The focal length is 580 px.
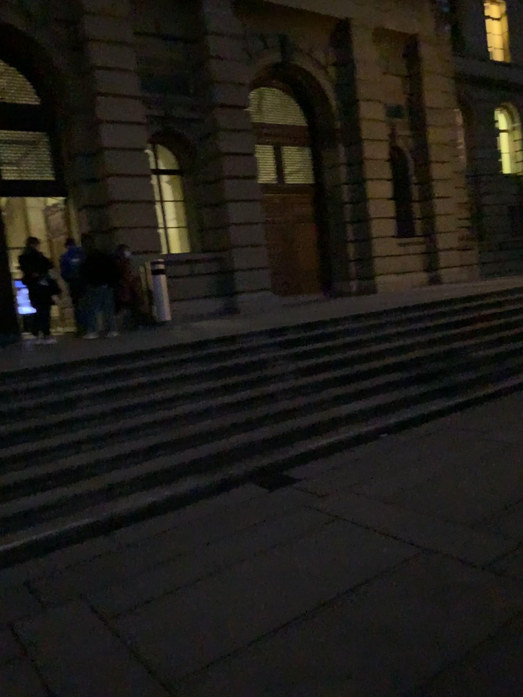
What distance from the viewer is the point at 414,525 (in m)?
3.70

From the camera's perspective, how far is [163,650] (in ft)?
8.83

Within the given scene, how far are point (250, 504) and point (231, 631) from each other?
1677 millimetres

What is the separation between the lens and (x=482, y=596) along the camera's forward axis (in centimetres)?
281

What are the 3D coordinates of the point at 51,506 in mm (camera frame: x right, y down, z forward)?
(-1610, 1279, 4488)

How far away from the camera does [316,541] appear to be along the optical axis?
3.66 meters

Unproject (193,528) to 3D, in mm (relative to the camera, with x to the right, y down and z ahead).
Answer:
(-471, 1320, 4094)

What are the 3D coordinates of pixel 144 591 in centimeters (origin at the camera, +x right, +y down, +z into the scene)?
(-65, 141, 327)

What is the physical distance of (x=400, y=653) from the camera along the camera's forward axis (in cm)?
247

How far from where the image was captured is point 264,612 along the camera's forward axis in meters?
2.91

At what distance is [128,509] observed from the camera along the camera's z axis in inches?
175

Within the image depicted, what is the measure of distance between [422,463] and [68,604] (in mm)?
2931

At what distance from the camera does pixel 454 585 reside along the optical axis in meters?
2.94

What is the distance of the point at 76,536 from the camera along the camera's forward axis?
13.6 feet
